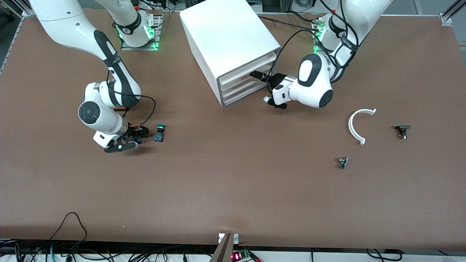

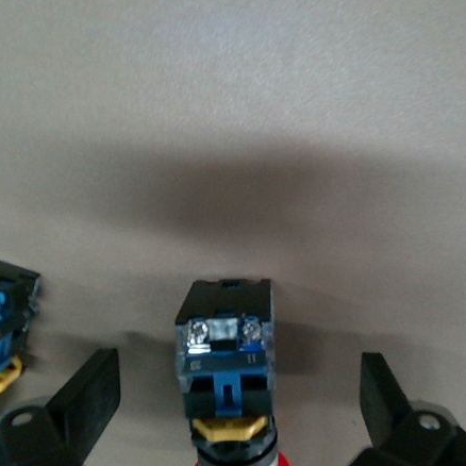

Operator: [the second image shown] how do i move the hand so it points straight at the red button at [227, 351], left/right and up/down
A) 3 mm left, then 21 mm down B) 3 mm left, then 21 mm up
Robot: B
